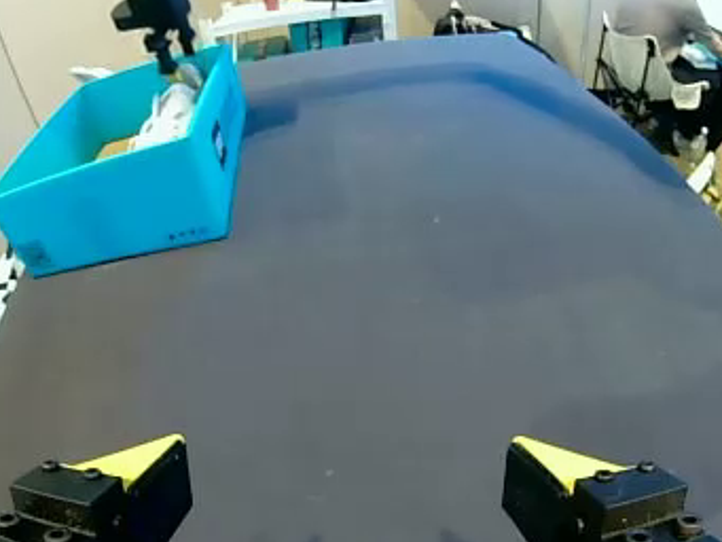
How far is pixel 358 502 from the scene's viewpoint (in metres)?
0.29

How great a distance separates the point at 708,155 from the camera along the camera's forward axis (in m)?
1.67

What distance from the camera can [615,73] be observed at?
1.88 metres

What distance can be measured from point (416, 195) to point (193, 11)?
2344 mm

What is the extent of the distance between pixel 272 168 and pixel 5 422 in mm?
478

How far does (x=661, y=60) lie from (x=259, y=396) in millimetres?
2154

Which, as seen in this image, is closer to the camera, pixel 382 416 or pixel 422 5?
pixel 382 416

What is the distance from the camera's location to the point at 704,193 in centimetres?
170.4

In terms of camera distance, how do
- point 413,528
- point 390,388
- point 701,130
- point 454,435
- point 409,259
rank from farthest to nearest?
point 701,130 > point 409,259 > point 390,388 > point 454,435 > point 413,528

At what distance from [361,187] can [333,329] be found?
8.63 inches

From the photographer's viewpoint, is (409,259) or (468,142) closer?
(409,259)

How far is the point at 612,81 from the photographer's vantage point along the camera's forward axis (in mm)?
1935

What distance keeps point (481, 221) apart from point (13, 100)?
253.8 centimetres

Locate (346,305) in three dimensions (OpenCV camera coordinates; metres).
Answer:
(-0.014, 0.033, 0.426)

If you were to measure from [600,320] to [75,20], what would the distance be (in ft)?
9.22

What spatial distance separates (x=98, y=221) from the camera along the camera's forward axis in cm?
46.0

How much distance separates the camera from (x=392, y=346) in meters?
0.39

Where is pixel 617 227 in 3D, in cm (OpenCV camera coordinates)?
(30.2, -5.2, 46.6)

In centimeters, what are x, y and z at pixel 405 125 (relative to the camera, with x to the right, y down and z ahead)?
(6.9, -22.3, 66.1)

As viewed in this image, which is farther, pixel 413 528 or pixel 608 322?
pixel 608 322

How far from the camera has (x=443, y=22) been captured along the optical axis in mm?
1800

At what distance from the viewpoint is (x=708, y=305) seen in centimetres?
37.3

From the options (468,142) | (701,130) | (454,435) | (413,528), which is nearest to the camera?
(413,528)
